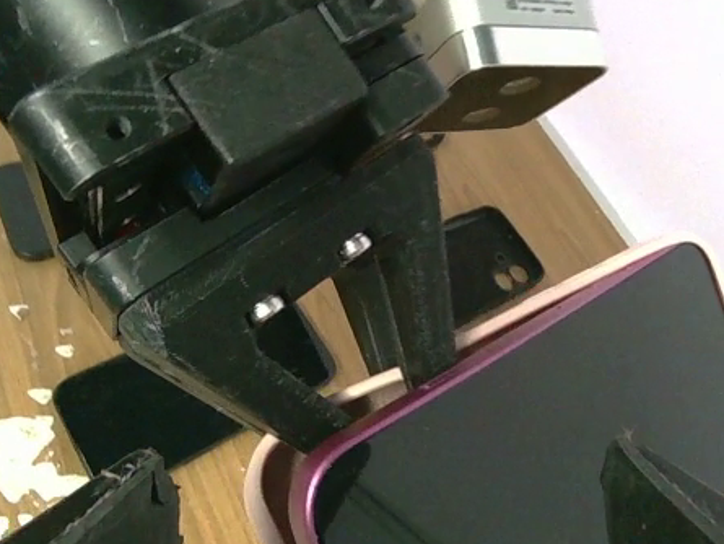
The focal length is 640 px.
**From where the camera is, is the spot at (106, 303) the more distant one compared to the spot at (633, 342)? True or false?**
False.

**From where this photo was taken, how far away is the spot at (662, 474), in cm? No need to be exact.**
8 cm.

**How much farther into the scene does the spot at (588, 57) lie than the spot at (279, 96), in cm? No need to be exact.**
5 cm.

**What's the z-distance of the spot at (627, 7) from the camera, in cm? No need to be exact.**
53 cm.

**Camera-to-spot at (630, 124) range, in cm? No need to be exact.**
56 cm.

